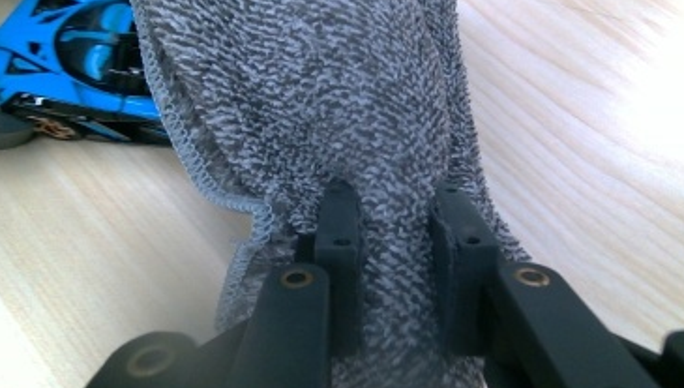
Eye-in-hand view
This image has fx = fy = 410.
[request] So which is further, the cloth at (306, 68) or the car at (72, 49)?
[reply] It's the car.
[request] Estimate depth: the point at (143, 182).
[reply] The camera is 15.8 cm from the point at (143, 182).
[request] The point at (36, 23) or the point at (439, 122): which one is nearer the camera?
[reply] The point at (439, 122).
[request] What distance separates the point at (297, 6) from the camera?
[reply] 9.6 cm or so.
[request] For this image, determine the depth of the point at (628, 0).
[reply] About 18.8 cm from the camera.
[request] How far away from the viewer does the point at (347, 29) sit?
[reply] 9.5 cm from the camera.
